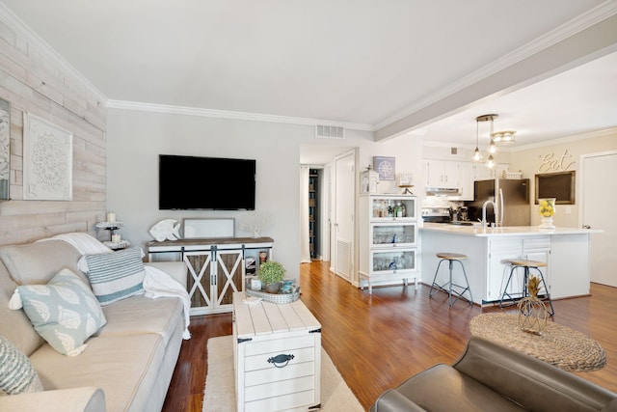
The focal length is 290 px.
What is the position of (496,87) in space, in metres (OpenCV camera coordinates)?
(1.64, -1.03, 2.51)

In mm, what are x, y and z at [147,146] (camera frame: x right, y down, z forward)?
(-1995, -739, 3553)

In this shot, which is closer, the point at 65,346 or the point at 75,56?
the point at 65,346

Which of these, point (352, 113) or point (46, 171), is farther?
point (352, 113)

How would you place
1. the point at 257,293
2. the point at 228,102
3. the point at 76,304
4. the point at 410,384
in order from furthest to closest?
the point at 228,102
the point at 257,293
the point at 76,304
the point at 410,384

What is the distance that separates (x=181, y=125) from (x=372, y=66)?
8.07ft

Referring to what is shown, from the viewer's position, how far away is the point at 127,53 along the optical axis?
7.84 ft

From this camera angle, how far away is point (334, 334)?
9.36ft

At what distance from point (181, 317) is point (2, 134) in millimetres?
1763

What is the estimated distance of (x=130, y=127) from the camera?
11.5ft

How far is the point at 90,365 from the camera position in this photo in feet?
4.47

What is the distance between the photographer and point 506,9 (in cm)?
181

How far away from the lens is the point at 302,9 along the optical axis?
1.84 m

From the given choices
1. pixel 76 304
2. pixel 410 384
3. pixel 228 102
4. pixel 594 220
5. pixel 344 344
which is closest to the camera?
pixel 410 384

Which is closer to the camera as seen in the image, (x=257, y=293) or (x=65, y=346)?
(x=65, y=346)

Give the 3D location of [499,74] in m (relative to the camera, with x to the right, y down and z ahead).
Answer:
(1.65, -1.13, 2.48)

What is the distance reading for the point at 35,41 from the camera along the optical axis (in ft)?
7.11

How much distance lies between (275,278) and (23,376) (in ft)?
4.60

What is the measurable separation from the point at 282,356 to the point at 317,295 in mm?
2464

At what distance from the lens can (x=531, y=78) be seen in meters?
2.23

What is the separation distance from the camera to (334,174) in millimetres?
5504

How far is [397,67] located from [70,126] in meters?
3.02

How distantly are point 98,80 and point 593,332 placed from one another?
5568 mm
